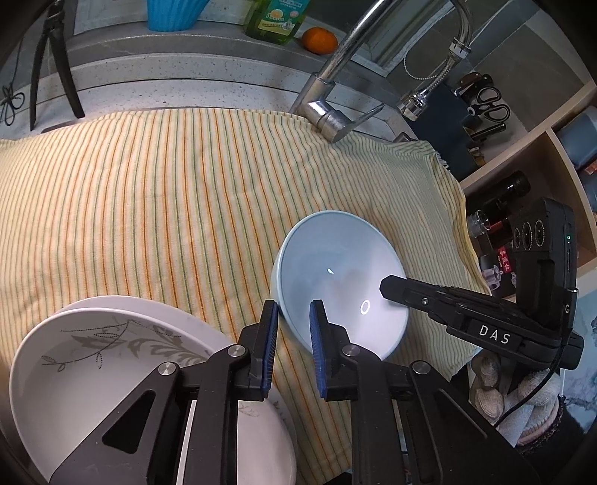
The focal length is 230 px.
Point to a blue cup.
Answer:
[172, 13]

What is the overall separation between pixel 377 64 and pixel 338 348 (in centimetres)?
69.2

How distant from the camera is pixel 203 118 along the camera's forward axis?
0.719 feet

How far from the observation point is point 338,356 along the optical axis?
77 mm

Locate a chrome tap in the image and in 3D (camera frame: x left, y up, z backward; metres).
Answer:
[328, 108], at (-0.045, 0.185, -0.264)

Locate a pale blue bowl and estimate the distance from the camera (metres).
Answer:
(341, 283), 0.178 metres

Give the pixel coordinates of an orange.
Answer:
[319,40]

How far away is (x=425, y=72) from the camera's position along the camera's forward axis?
0.385m

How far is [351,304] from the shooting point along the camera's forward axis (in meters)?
0.174

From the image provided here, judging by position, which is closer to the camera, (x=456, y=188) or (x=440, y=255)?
(x=440, y=255)

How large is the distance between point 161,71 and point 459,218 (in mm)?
618

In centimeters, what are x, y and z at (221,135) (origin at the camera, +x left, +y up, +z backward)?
(7.9, 12.1, -21.7)

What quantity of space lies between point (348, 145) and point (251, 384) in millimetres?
323

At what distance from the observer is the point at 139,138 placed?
0.173 m

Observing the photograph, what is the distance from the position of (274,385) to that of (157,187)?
0.185m

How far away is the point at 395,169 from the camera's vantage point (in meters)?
0.346

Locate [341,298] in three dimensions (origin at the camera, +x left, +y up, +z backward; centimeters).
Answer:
(-3.7, -4.0, -17.5)

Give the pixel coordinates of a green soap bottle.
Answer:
(276, 18)

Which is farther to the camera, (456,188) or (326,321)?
(456,188)

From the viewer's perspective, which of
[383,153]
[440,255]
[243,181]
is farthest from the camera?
[383,153]

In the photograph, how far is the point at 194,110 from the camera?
0.220 metres

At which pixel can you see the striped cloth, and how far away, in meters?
(168, 194), 0.167 meters

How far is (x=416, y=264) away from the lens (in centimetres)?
28.2
